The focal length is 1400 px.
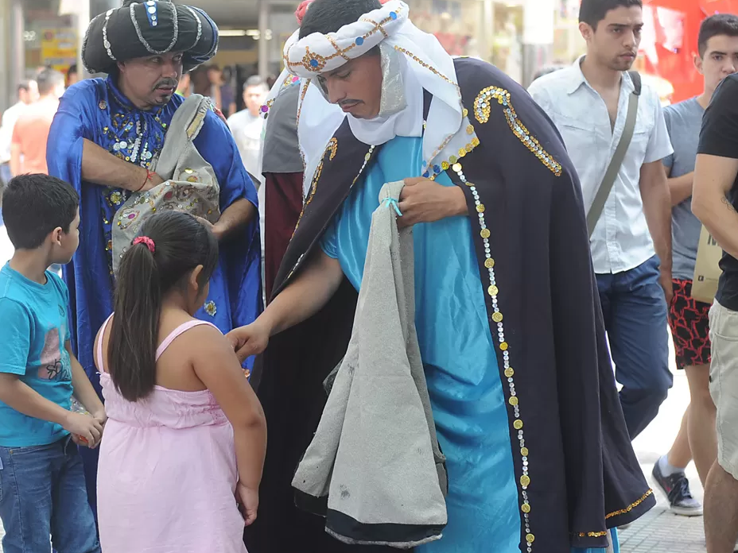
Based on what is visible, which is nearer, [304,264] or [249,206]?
[304,264]

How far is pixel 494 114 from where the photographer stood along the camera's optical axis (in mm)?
3198

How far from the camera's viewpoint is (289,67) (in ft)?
11.0

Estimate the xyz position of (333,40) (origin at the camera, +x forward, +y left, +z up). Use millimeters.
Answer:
(3139, 79, 528)

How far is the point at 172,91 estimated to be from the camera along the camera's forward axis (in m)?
4.36

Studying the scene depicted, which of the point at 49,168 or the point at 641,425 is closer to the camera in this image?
the point at 49,168

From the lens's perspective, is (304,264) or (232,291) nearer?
(304,264)

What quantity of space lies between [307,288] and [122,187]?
1.08 m

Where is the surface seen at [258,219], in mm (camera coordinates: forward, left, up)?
(4474, 355, 182)

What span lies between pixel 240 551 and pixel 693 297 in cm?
245

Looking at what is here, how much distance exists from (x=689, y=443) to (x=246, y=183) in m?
2.15

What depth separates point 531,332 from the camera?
3125 mm

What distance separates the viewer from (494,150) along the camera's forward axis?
10.4ft

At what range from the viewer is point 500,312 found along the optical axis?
124 inches

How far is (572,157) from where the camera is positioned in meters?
5.23

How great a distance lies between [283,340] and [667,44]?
6507 millimetres

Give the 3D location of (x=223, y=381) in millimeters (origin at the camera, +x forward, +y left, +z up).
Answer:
(3226, 336, -244)

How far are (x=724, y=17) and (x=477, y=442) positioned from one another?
3190mm

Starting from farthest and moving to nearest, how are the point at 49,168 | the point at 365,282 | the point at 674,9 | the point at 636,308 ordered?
the point at 674,9 > the point at 636,308 > the point at 49,168 > the point at 365,282

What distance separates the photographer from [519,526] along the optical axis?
3204mm

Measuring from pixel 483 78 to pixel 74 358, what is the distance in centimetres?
151

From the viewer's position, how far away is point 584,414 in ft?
10.4

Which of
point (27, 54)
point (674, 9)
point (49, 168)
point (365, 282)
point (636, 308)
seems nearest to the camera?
point (365, 282)
